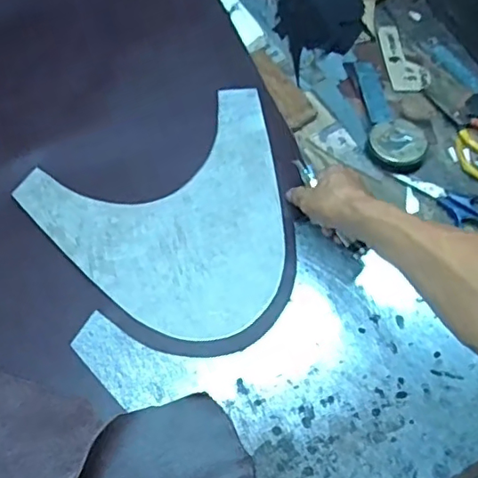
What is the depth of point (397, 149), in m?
0.731
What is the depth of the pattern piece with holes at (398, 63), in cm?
82.1
